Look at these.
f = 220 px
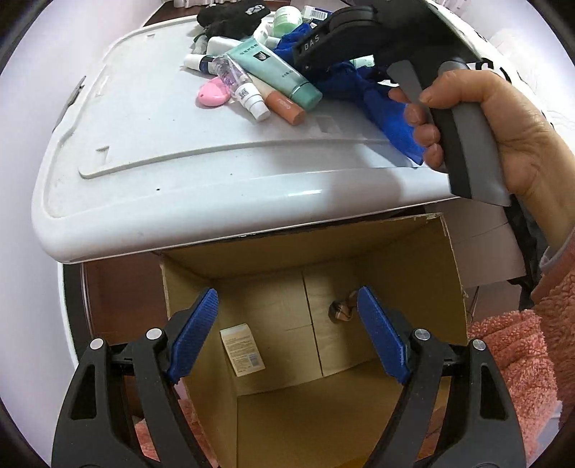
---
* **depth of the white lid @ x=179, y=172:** 15.2 centimetres.
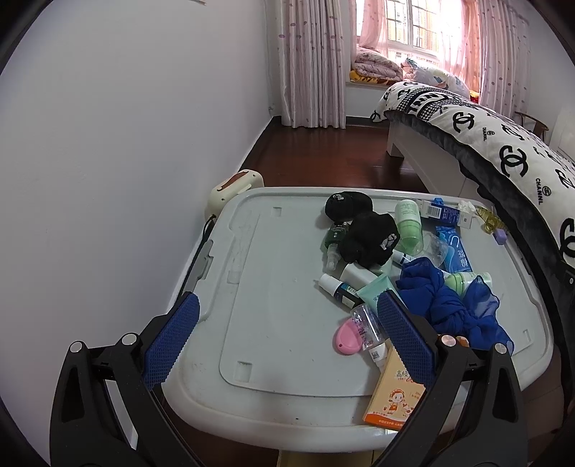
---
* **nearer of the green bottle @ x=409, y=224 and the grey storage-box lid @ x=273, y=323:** The grey storage-box lid.
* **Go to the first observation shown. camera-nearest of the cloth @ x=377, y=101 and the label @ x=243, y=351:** The cloth.
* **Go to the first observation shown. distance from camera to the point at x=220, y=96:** 17.1 centimetres.
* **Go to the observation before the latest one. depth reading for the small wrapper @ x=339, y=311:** 46.5 centimetres.
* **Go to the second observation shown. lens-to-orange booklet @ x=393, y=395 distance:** 16.4 centimetres.
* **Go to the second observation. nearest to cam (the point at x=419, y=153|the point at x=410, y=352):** The point at x=410, y=352.
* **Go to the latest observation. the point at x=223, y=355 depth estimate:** 22.5 centimetres.
